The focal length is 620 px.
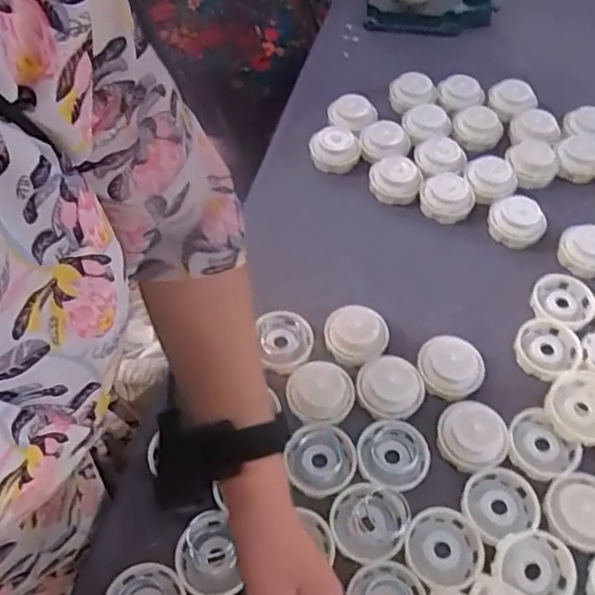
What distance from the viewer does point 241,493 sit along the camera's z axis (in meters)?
0.38

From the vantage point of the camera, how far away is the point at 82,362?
303mm

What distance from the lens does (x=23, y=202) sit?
258mm

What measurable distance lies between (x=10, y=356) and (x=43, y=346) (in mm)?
18

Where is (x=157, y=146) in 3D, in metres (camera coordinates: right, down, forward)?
(-0.076, -0.082, 0.337)

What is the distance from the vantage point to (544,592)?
482mm

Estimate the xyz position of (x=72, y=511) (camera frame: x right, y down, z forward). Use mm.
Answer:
(-171, 162, 472)

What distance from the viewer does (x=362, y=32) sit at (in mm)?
915

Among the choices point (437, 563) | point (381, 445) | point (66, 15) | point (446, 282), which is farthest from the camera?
point (446, 282)

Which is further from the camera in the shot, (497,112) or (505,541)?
(497,112)

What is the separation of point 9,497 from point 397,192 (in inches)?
21.18

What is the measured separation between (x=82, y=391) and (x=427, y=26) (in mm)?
816

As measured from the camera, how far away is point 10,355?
0.876 feet

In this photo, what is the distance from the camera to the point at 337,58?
2.892 ft

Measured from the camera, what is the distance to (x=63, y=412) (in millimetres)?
301

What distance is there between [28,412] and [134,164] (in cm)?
13.7

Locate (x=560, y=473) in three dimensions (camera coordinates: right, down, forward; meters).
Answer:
(0.226, 0.151, 0.534)

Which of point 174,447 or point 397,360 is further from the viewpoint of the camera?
point 397,360

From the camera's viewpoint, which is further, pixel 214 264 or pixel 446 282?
pixel 446 282

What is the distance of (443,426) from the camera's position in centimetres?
54.5

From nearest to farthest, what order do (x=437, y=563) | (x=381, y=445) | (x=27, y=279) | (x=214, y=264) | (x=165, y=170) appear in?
(x=27, y=279) < (x=165, y=170) < (x=214, y=264) < (x=437, y=563) < (x=381, y=445)

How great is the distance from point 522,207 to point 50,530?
551mm

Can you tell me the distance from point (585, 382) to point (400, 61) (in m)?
0.56
